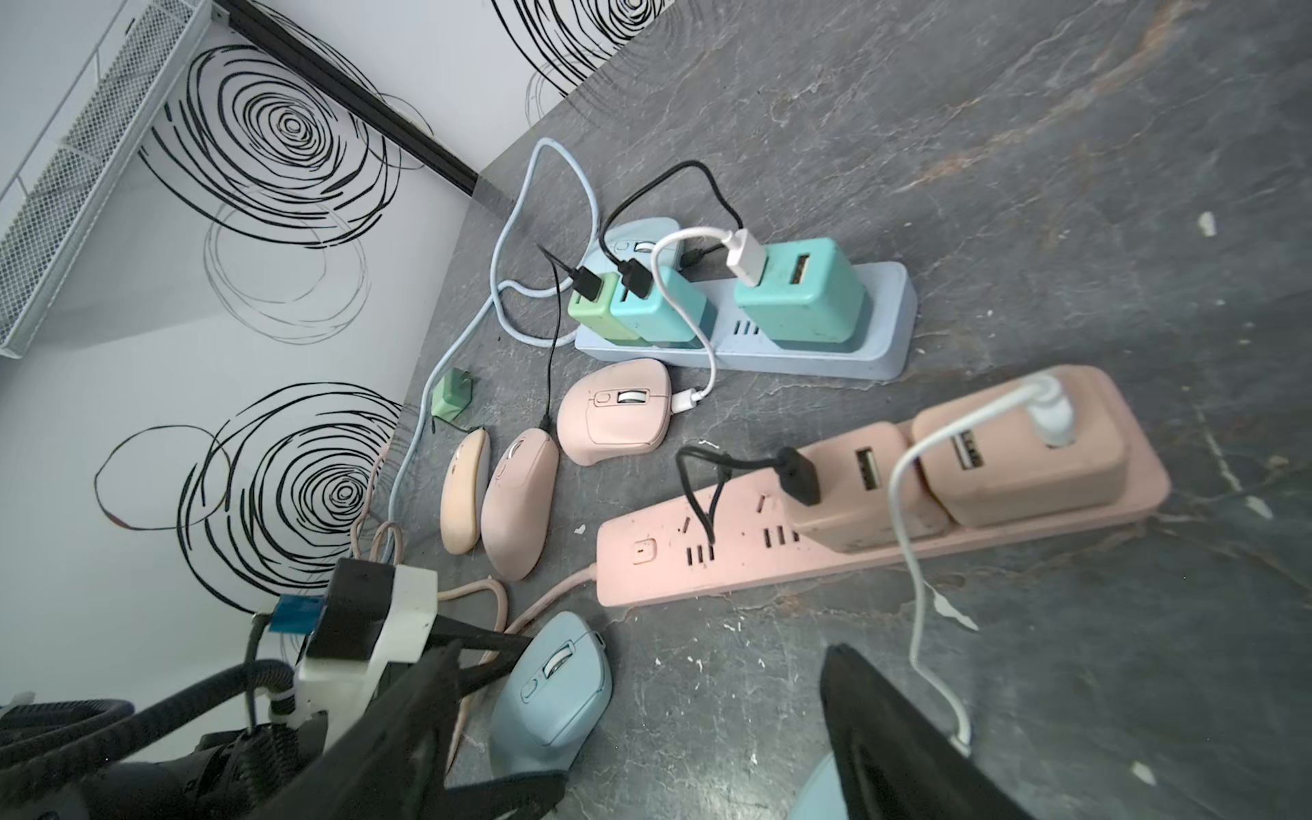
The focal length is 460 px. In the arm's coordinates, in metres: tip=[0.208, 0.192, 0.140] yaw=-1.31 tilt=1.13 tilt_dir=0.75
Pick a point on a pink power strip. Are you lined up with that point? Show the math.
Pink power strip: at (709, 561)
Where the gripper would land, going straight down: (883, 665)
Offset right in the picture ≈ -0.059 m
Offset up in the picture ≈ 0.039 m
Picture right, in the arm's axes = (cos(yaw), sin(yaw)) = (cos(-1.31), sin(-1.31)) = (0.258, -0.966)
Picture up, in the arm's axes = (-sin(yaw), cos(yaw)) = (0.966, 0.258)
Move = offset right * picture right + offset up * picture up = -0.059 * (0.258, -0.966) + 0.039 * (0.966, 0.258) = (0.022, 0.067) m
Target = tip + move = (0.208, 0.192) + (0.022, 0.067) = (0.230, 0.259) m
Distance to move = sqrt(0.022^2 + 0.067^2) = 0.071 m
Lined up (within 0.02 m)? 0.071 >= 0.02, so no
